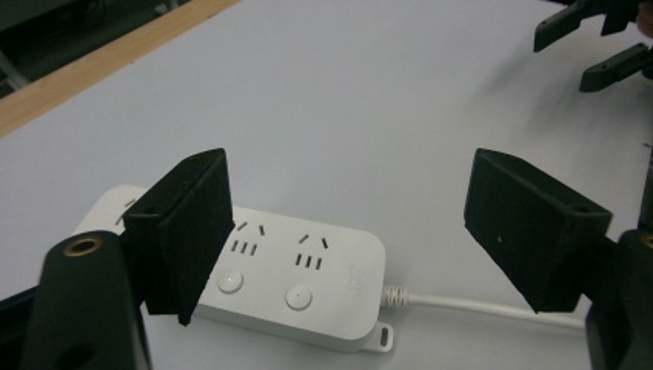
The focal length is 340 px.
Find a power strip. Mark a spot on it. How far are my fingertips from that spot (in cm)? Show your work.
Where the fingertips would meet: at (356, 191), depth ≈ 11.2 cm
Power strip: at (293, 289), depth ≈ 19.5 cm
Forward = object depth − fingertip depth = 19.5 − 11.2 = 8.3 cm
Right of the fingertips ≈ -2.9 cm
Down from the fingertips ≈ 5.9 cm
Distance = √(forward² + right² + down²) = √(8.3² + (-2.9)² + 5.9²) = 10.6 cm
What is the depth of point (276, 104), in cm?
34.0
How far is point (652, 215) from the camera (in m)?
0.244
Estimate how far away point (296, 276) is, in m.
0.201
